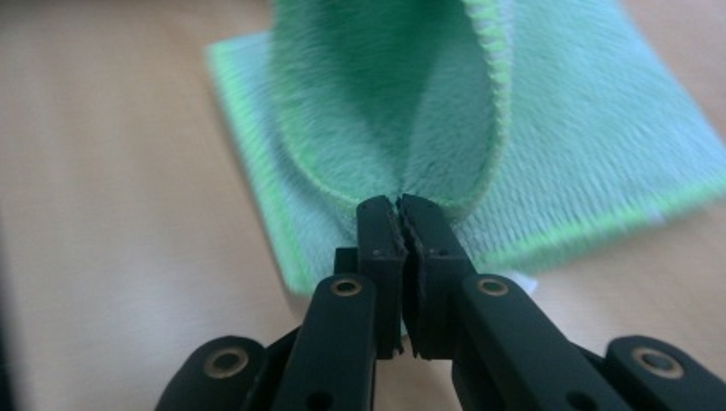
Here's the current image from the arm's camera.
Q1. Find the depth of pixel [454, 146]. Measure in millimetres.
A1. 127 millimetres

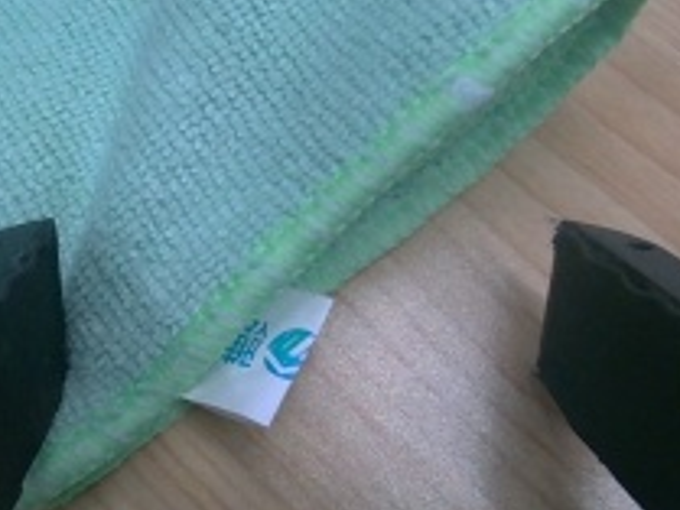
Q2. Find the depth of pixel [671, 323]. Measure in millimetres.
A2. 73 millimetres

